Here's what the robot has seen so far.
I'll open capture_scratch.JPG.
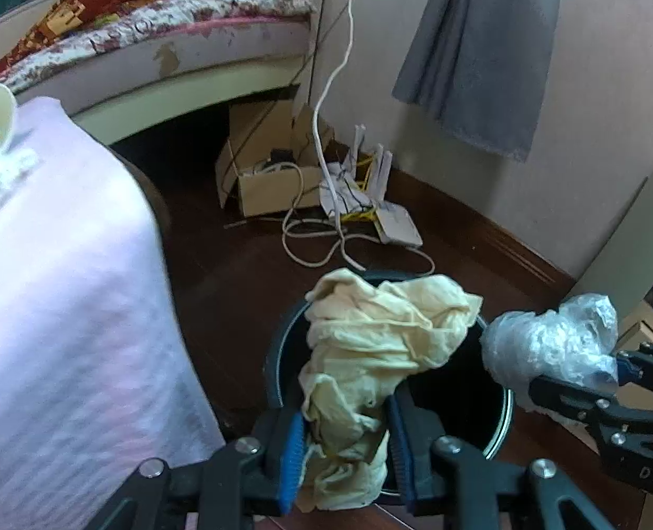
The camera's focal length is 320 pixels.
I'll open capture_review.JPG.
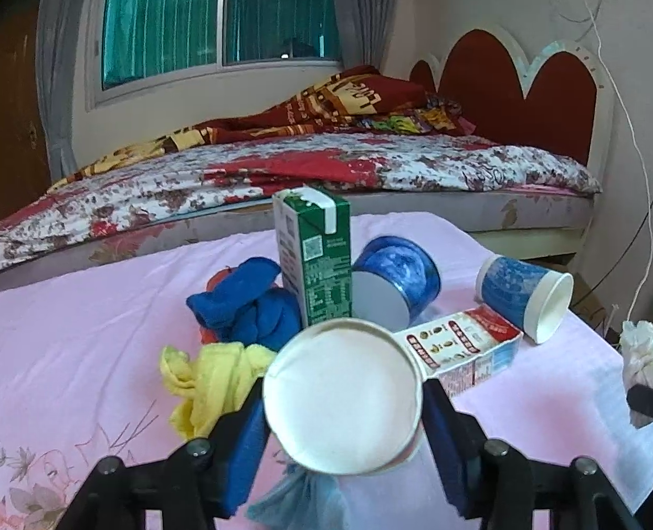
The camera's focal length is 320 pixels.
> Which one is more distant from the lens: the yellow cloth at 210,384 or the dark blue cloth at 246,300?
the dark blue cloth
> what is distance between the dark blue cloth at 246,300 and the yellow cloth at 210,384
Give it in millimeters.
57 millimetres
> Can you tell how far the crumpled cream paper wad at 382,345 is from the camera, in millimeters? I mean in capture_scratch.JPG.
95 millimetres
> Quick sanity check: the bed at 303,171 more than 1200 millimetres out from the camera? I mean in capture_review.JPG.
no
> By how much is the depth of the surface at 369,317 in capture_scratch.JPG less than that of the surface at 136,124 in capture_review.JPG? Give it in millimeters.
1484 millimetres
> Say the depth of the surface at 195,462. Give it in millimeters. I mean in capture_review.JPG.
62 millimetres
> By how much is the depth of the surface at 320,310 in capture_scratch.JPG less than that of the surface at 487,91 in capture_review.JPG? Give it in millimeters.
1066 millimetres
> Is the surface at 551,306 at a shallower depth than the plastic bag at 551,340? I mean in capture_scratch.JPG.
no
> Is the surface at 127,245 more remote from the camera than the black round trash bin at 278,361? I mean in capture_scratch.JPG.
no
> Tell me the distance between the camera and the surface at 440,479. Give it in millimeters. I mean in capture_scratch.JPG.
61 millimetres
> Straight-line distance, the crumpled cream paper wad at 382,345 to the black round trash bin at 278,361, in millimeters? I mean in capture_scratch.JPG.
194 millimetres
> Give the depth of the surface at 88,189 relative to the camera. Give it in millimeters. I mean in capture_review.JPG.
743 millimetres
